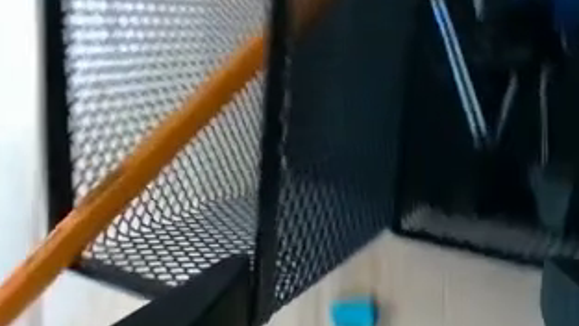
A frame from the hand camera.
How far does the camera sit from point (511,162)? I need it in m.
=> In this image, the depth of point (511,162) is roughly 0.175 meters.
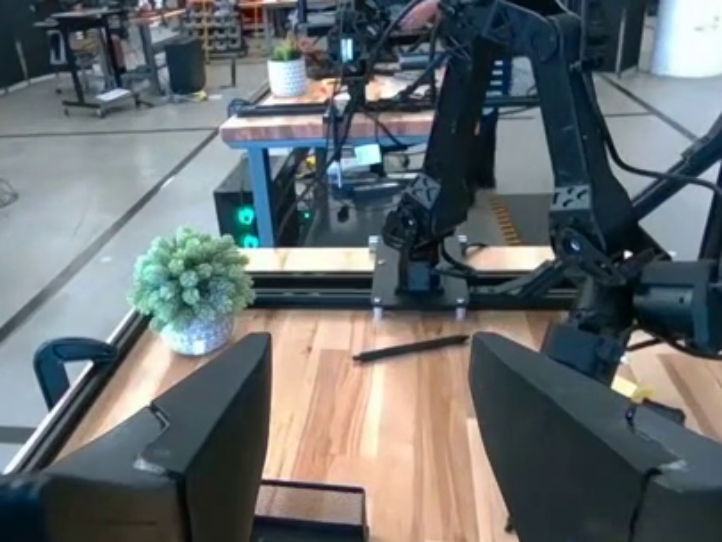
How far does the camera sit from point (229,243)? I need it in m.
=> In this image, the depth of point (229,243) is roughly 0.712 meters.
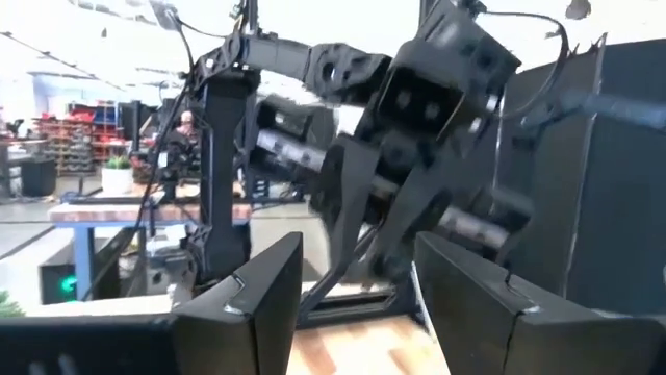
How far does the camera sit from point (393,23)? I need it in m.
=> In this image, the depth of point (393,23) is roughly 3.682 meters.
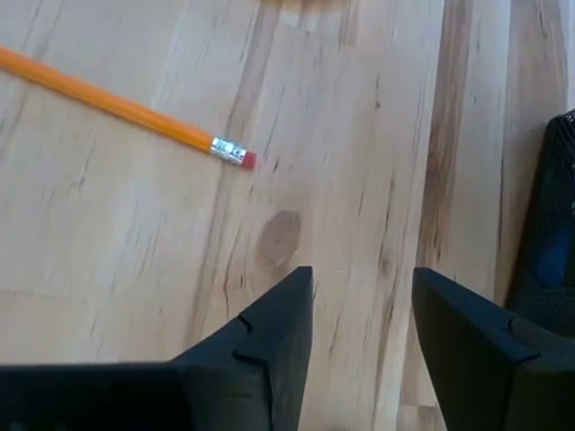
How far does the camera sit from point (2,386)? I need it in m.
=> In this image, the depth of point (2,386) is roughly 0.036 meters.
